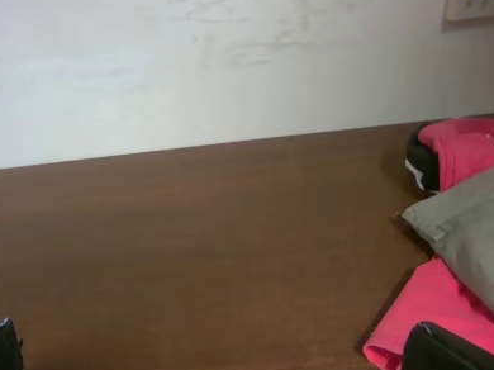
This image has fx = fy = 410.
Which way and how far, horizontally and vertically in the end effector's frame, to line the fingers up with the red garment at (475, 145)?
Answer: 27.0 centimetres to the right, then 6.1 centimetres down
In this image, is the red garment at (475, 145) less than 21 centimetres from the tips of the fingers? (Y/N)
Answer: N
